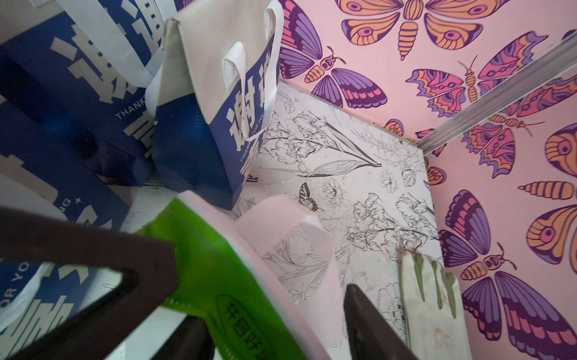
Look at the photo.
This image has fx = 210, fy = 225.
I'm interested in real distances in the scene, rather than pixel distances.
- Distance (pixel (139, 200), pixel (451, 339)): 58.1 centimeters
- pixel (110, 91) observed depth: 21.3 centimeters
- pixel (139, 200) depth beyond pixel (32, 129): 16.3 centimeters
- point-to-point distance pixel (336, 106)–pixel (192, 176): 47.3 centimeters
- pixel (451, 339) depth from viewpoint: 40.1 centimeters
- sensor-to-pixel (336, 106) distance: 62.2 centimeters
